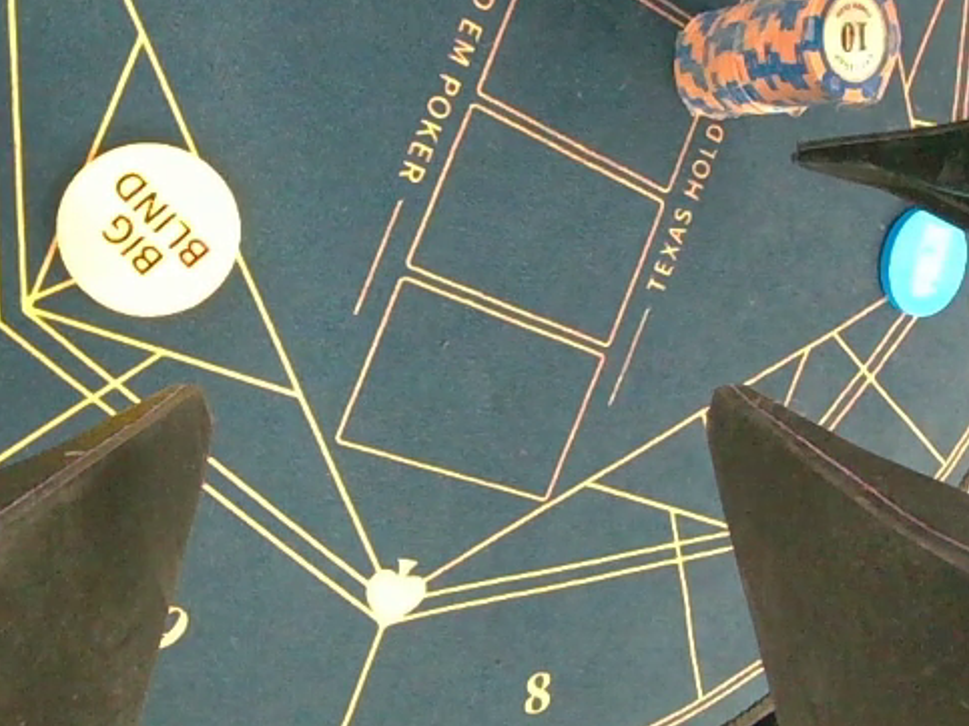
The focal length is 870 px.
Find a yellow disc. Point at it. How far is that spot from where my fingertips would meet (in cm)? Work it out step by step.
Where the fingertips would meet: pixel (462, 394), depth ≈ 14.9 cm
Yellow disc: pixel (149, 217), depth ≈ 24.9 cm
Forward = object depth − fingertip depth = 24.9 − 14.9 = 10.0 cm
Right of the fingertips ≈ -9.2 cm
Down from the fingertips ≈ -3.8 cm
Distance = √(forward² + right² + down²) = √(10.0² + (-9.2)² + (-3.8)²) = 14.1 cm
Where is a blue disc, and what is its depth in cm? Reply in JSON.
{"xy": [923, 261], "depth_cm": 38.7}
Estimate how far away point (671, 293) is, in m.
0.338
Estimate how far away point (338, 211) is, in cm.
27.8
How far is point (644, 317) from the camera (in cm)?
33.4
